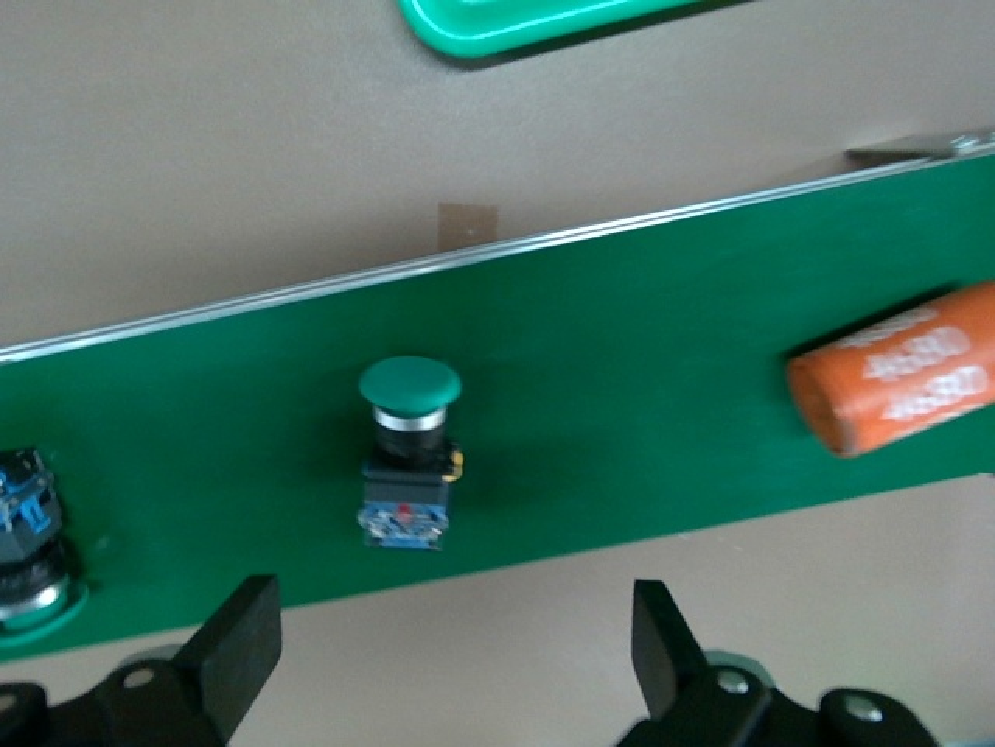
1. What left-right shift would put the TCP in line with the green tray located at (457,27) (mm)?
6 to the left
2. How far away along the pointing direction is the green-capped button located at (409,385) from the gripper fingertips (mm)? Leave out the unit.
81
3. If the jaws kept going straight ahead, would they pass within 30 millimeters of the green-capped button located at (409,385)? Write 1 for yes and 0 for no.
0
4. by how far is the green tray located at (457,27) above or below the gripper axis in the wrist cam image
Use mm.
192 up
5. After going 60 millimeters forward, am I still short of the green tray located at (457,27)? Write 1 for yes and 0 for no.
1
